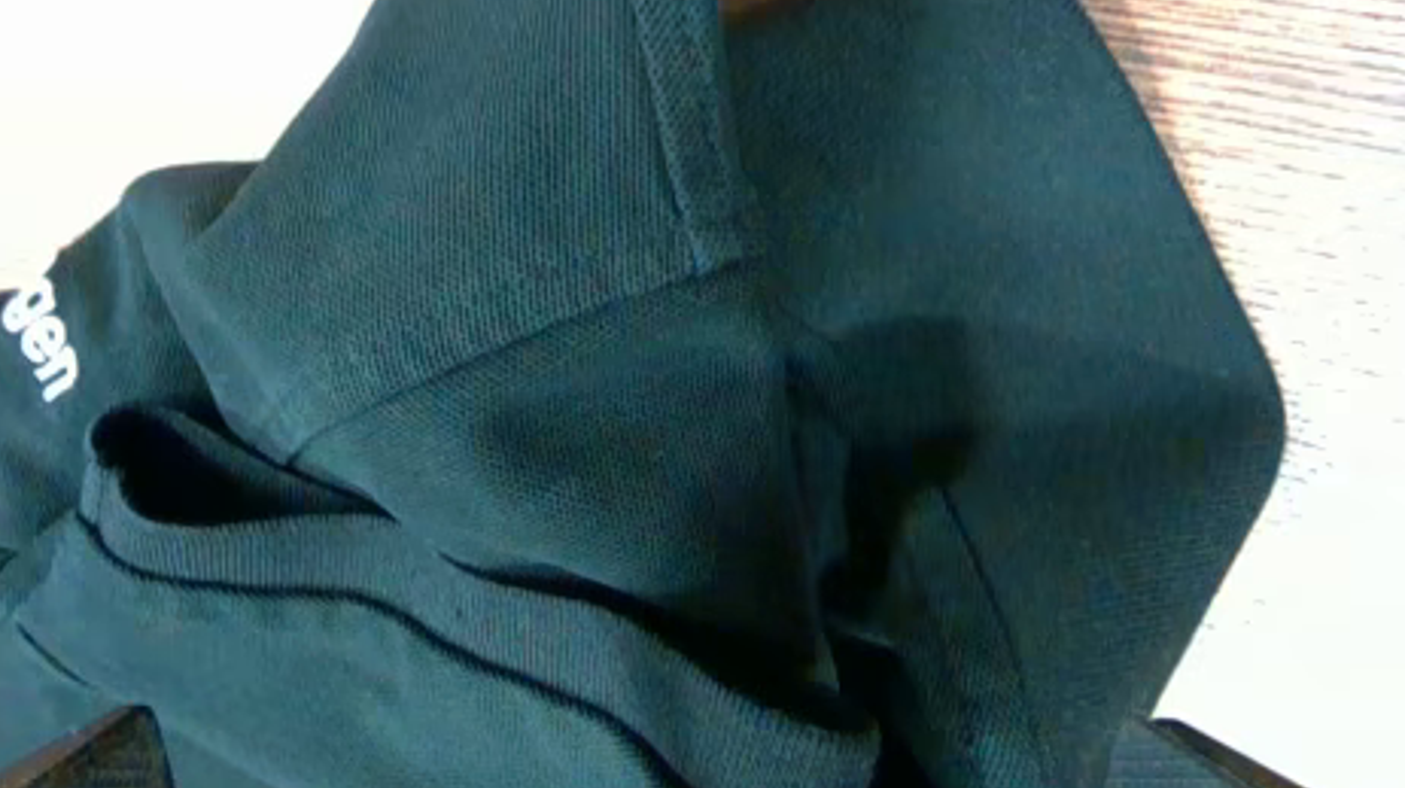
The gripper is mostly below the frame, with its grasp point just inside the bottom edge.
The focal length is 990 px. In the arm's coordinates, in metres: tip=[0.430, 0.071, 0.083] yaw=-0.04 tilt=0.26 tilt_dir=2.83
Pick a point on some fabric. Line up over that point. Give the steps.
Fabric: pixel (618, 448)
Where the gripper would land: (746, 532)
Error right in the image ~ -0.018 m
Error up in the image ~ 0.013 m
Image right, in the arm's axes = (cos(yaw), sin(yaw)) = (cos(-0.04), sin(-0.04)) = (0.999, -0.040)
Image up, in the arm's axes = (-sin(yaw), cos(yaw)) = (0.040, 0.999)
Move = error right * image right + error up * image up = -0.018 * (0.999, -0.040) + 0.013 * (0.040, 0.999) = (-0.017, 0.014) m
Target = tip + move = (0.430, 0.071) + (-0.017, 0.014) = (0.413, 0.085) m
Distance to move = sqrt((-0.017)**2 + 0.014**2) = 0.022 m
Lined up before moving (within 0.02 m)? 0.022 >= 0.02, so no
